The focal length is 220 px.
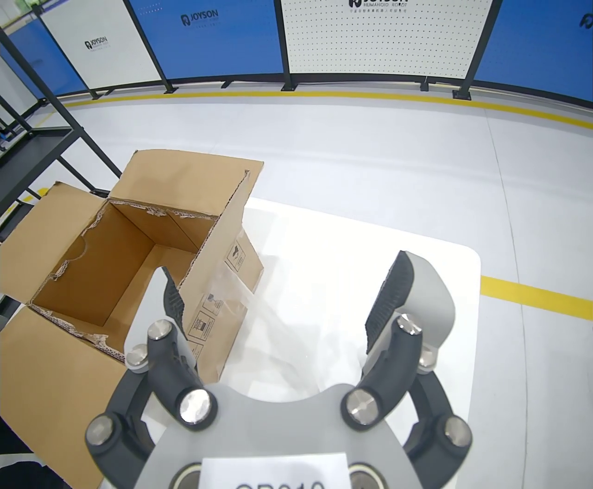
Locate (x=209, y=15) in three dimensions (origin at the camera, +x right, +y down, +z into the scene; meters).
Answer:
(-0.699, -2.027, 1.813)

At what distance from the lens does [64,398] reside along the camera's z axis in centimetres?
23.8

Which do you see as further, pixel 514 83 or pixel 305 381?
pixel 514 83

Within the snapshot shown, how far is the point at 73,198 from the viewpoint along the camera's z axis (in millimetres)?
419

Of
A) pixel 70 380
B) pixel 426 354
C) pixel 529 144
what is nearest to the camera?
pixel 426 354

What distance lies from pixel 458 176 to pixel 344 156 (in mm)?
694

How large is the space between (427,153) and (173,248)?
1577 millimetres

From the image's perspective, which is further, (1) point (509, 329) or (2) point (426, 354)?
(1) point (509, 329)

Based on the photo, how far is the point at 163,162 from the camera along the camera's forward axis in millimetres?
422

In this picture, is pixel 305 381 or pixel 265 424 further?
pixel 305 381

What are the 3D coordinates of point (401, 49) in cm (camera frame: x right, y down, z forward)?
(88.6, -153.9, 163.9)

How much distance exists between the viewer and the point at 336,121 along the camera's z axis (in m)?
1.725

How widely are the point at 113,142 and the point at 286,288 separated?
2.556m

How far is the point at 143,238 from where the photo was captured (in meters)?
0.521

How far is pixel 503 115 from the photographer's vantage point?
4.960ft

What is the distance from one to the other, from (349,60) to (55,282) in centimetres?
238.4

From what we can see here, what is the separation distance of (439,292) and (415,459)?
0.050 metres

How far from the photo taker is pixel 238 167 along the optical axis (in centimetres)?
38.1

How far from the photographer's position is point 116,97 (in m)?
2.684

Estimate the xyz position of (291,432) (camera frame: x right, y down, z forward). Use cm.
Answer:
(0.1, 4.5, 5.3)

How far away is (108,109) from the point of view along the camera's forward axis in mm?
2544

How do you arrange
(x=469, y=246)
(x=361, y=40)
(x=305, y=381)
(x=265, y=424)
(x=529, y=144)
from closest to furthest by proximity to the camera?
(x=265, y=424) → (x=305, y=381) → (x=469, y=246) → (x=529, y=144) → (x=361, y=40)

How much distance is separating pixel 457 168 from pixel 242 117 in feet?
5.577
